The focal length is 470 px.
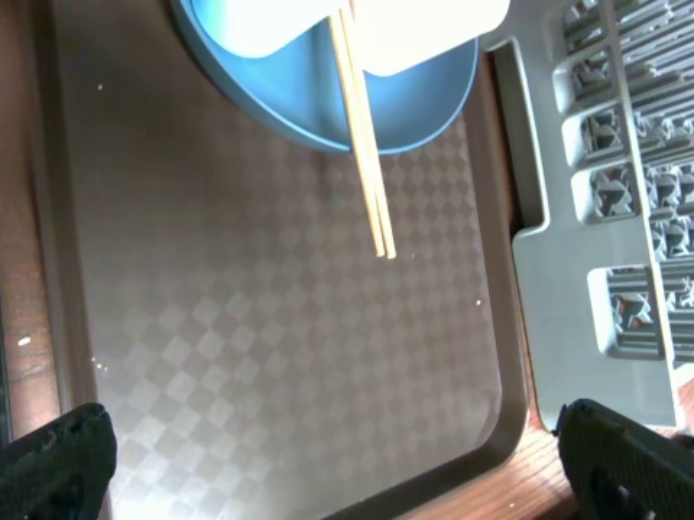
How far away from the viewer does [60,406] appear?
20.3 cm

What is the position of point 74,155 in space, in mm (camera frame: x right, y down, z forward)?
(-128, -49, 215)

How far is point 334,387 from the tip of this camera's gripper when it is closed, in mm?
190

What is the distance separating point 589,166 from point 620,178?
0.022 metres

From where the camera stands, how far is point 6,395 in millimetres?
193

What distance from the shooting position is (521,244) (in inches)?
14.84

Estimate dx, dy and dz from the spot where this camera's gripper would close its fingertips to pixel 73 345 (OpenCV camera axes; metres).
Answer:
(-0.120, 0.005, 0.112)

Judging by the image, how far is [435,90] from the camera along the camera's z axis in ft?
0.984

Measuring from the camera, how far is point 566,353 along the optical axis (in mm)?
358

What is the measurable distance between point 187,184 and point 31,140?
71 mm

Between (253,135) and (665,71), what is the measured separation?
43.7cm

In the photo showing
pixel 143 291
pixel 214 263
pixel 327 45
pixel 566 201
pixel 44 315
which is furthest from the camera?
pixel 566 201

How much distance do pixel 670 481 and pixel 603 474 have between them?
1.4cm

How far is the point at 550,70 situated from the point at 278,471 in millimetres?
325

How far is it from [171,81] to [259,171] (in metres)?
0.065

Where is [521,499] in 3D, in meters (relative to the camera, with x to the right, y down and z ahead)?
(0.134, 0.185, 0.363)

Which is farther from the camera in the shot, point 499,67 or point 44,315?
point 499,67

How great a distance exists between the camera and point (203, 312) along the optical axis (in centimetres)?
24.2

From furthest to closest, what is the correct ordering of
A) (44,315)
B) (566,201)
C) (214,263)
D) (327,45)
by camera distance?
(566,201)
(327,45)
(214,263)
(44,315)

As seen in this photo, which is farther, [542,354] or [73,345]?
[542,354]

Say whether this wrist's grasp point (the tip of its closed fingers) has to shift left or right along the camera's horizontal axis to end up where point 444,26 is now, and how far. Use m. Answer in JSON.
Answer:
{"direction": "right", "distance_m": 0.055}

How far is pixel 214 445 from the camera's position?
238mm

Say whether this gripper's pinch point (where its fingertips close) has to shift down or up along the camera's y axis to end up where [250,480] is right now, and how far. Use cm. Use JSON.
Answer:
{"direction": "down", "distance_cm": 8.3}

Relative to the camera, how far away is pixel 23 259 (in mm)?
201

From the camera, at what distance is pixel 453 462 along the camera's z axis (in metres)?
0.325

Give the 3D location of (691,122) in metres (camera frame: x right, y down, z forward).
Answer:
(0.384, -0.154, 0.530)

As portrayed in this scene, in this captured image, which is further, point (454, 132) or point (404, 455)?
point (454, 132)
